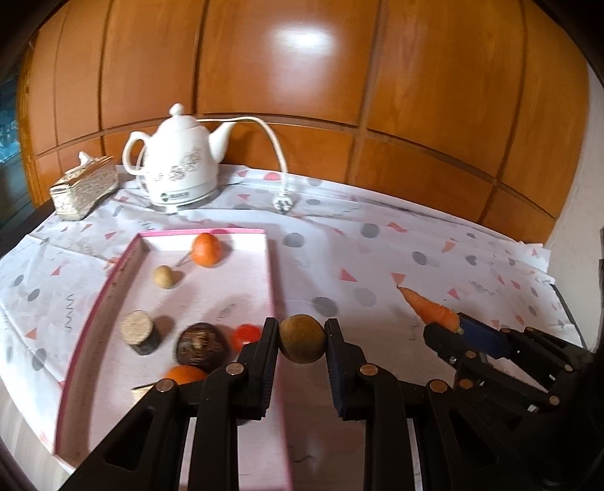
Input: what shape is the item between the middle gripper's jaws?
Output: It's round, like a small ball.
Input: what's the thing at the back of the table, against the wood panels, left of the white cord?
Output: a white electric kettle
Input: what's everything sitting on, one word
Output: table
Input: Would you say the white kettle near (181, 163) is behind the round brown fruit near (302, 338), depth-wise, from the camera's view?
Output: yep
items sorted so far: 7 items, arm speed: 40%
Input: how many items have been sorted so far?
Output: 7 items
